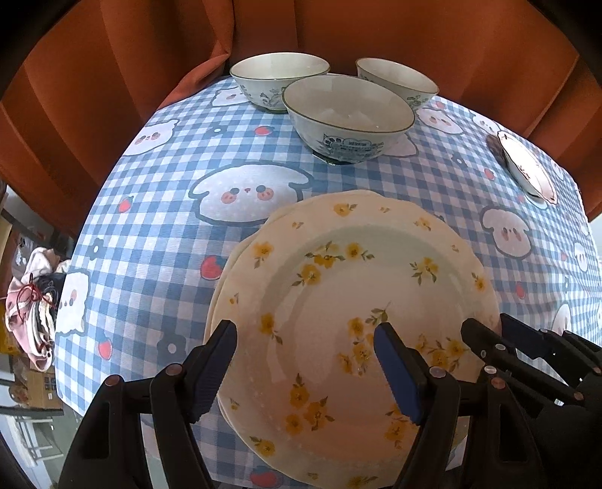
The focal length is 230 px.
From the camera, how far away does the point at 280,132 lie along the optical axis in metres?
0.25

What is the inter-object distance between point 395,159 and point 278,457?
29.8 centimetres

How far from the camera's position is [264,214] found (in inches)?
7.96

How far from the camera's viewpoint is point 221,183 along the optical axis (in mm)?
216

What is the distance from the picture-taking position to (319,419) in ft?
0.40

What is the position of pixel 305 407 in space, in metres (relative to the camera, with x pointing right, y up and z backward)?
(0.001, -0.090, -0.124)

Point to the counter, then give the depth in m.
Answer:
(158, 211), 0.202 m

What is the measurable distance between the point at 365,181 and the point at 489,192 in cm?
19.6

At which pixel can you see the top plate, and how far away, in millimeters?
(358,301), 158 millimeters

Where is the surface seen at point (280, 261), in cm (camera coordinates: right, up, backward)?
(-1.4, 0.1, -14.3)

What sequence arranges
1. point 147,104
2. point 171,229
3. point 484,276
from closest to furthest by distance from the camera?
point 484,276 < point 171,229 < point 147,104

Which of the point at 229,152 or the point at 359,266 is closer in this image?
the point at 359,266

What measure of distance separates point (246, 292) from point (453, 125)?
42.8 cm

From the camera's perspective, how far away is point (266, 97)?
21.7 centimetres

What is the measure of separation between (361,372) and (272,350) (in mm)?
62

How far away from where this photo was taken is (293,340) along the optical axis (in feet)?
0.47

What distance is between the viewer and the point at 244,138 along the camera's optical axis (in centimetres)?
24.3

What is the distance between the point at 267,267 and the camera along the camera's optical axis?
0.14 meters

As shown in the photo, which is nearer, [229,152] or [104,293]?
[104,293]
